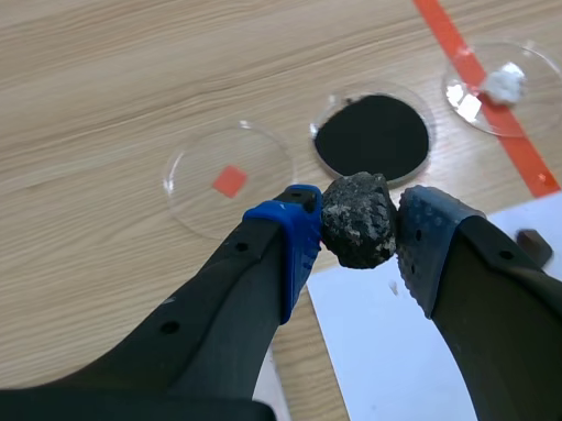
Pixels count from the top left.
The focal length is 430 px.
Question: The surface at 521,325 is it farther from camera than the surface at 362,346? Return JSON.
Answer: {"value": false}

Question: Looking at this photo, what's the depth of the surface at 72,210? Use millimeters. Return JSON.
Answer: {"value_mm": 316}

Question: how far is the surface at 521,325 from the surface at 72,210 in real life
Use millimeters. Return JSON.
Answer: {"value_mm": 305}

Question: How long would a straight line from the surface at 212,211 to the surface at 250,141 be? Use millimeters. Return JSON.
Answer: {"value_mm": 61}

